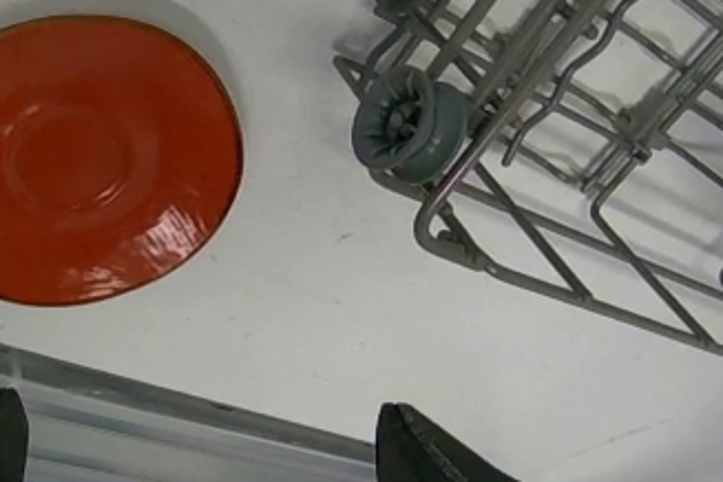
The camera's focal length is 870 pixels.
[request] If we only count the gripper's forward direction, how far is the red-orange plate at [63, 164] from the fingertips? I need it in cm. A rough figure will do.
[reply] 15cm
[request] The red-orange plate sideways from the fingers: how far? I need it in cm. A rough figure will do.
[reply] left by 6cm
